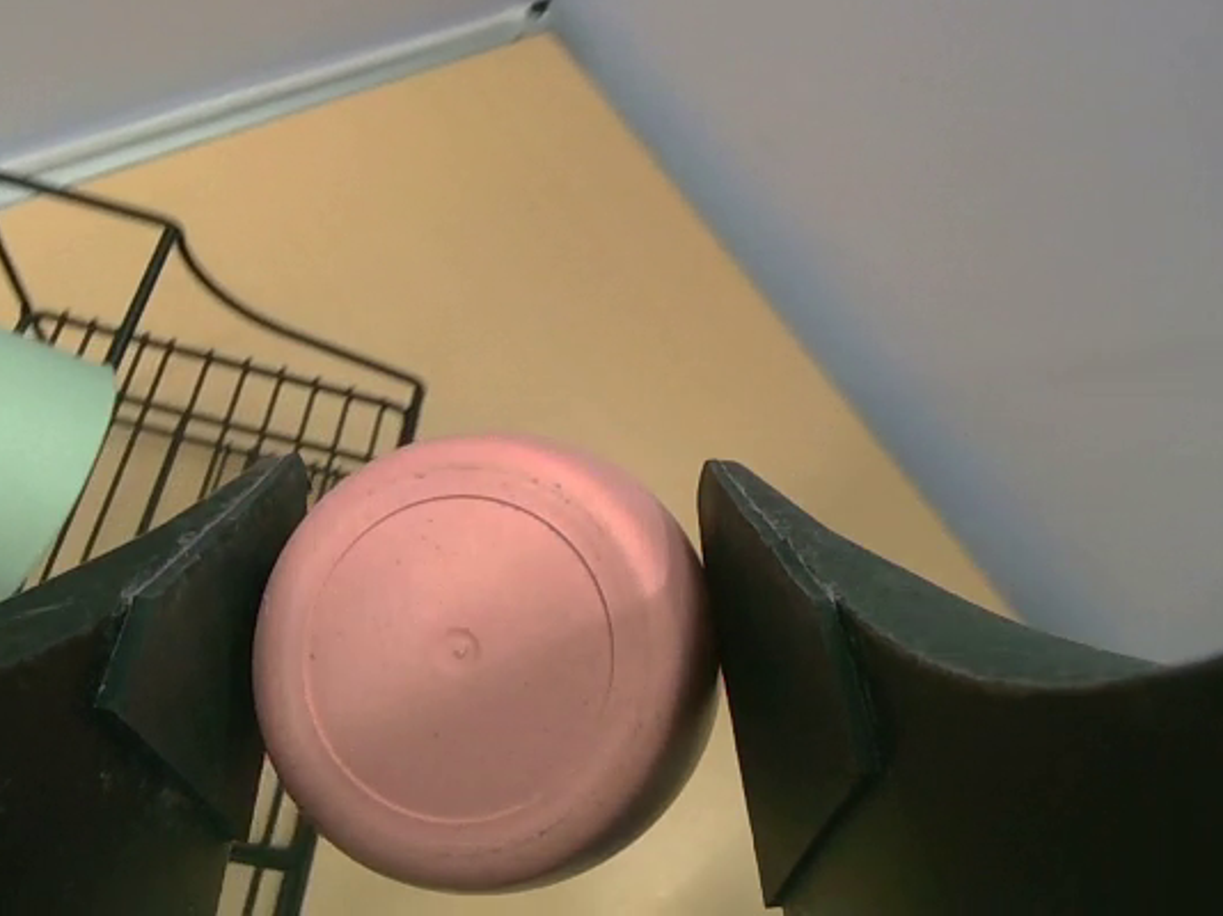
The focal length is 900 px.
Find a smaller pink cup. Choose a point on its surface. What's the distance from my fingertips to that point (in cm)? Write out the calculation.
Where the fingertips would meet: at (504, 477), depth ≈ 14.9 cm
Smaller pink cup: at (484, 662), depth ≈ 10.8 cm
Ahead = object depth - fingertip depth = 10.8 - 14.9 = -4.1 cm
Right of the fingertips ≈ -0.1 cm
Down from the fingertips ≈ 1.8 cm
Total distance = √(ahead² + right² + down²) = √((-4.1)² + (-0.1)² + 1.8²) = 4.5 cm
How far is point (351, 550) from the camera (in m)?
0.114
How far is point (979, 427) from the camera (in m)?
0.661
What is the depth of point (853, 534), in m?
0.664
